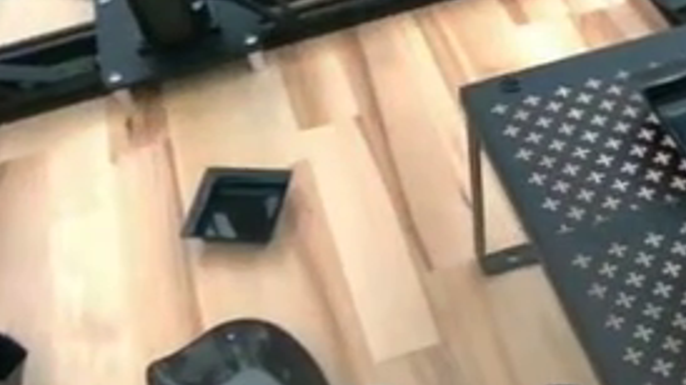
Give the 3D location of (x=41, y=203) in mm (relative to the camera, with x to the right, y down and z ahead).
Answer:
(-213, 10, 594)

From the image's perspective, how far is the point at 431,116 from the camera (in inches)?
23.25

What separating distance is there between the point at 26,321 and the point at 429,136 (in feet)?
0.964

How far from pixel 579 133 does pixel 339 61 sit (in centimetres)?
30.7

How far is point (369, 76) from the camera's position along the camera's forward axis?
63.0cm

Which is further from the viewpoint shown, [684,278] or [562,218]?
[562,218]

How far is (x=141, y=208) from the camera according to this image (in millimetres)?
575

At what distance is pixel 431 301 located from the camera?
484mm

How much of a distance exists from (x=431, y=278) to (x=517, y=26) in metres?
0.248

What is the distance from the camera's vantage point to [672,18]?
2.017 feet

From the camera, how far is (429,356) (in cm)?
45.8

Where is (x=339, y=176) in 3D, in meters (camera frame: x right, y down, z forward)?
(-0.001, -0.010, 0.565)

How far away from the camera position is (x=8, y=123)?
2.165 feet

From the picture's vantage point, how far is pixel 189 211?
0.549 meters

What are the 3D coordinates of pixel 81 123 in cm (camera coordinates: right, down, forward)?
(-19.9, -5.1, 64.7)

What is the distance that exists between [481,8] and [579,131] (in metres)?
0.314

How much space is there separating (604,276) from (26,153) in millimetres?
468

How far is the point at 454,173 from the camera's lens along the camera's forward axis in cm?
55.0
